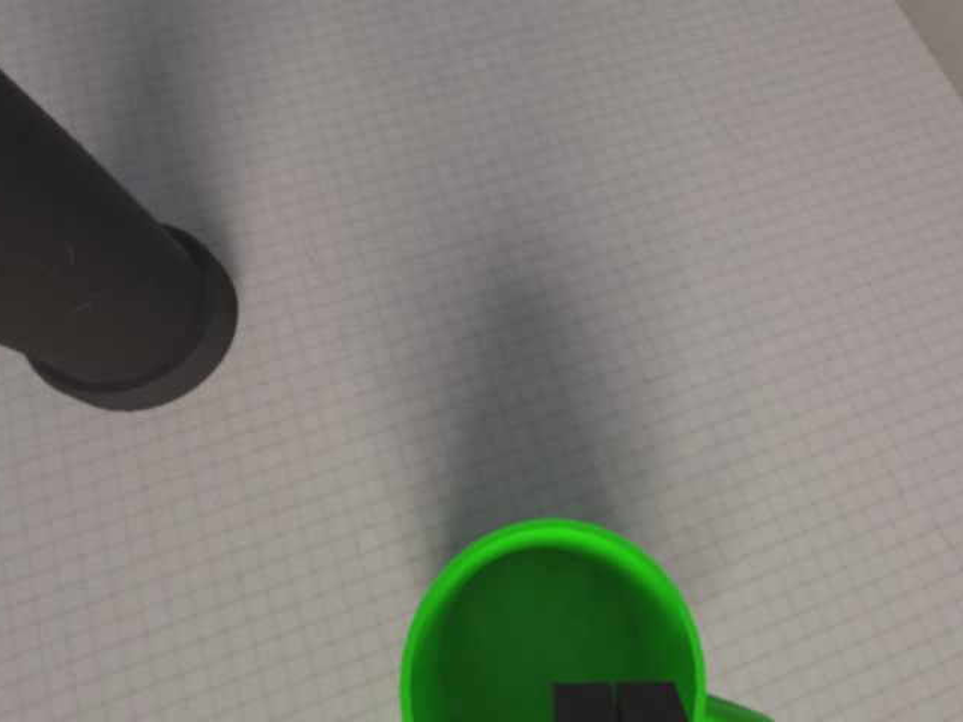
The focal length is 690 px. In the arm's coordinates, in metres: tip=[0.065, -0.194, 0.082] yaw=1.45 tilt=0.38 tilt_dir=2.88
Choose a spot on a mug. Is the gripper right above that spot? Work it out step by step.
Mug: at (549, 629)
Going straight down, the gripper lands at: (555, 645)
Gap right in the picture ~ -0.003 m
Gap up in the picture ~ 0.007 m
Picture right, in the arm's axes = (cos(yaw), sin(yaw)) = (cos(1.45), sin(1.45)) = (0.121, 0.993)
Picture up, in the arm's axes = (-sin(yaw), cos(yaw)) = (-0.993, 0.121)
Move = gap right * picture right + gap up * picture up = -0.003 * (0.121, 0.993) + 0.007 * (-0.993, 0.121) = (-0.007, -0.002) m
Goal = tip + move = (0.065, -0.194) + (-0.007, -0.002) = (0.058, -0.196) m
Distance to move = sqrt((-0.007)**2 + (-0.002)**2) = 0.007 m
Lined up (within 0.02 m)? 0.007 < 0.02, so yes
